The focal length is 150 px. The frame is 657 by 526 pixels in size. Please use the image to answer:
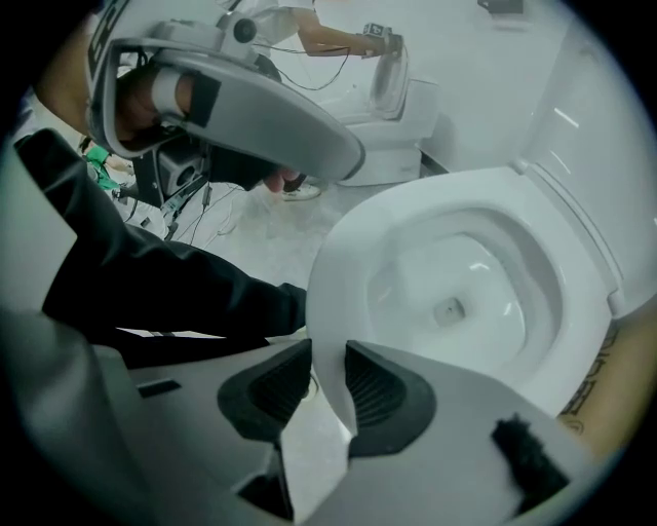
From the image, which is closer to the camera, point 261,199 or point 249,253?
point 249,253

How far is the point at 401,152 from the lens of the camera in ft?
2.326

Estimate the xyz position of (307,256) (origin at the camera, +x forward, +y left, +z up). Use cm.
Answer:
(67.6, 10.3, 2.5)

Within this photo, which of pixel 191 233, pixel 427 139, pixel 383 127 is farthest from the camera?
pixel 191 233

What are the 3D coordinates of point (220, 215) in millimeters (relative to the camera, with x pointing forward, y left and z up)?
(1045, 878, 371)

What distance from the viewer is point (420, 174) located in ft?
2.850

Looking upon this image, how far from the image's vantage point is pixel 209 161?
0.089m

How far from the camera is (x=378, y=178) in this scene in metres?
0.837

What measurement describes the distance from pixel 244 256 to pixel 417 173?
3.719 feet

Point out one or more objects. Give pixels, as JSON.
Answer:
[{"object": "white ring", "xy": [360, 247]}]

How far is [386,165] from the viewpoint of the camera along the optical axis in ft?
2.542

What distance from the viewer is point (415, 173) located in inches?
32.17

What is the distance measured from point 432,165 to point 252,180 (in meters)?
1.207

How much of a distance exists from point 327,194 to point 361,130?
39.9 centimetres

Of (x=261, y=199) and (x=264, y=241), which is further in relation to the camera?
(x=261, y=199)

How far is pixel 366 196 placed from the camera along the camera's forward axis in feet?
2.723

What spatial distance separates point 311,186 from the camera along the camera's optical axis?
0.890 metres

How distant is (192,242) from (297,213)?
907 mm
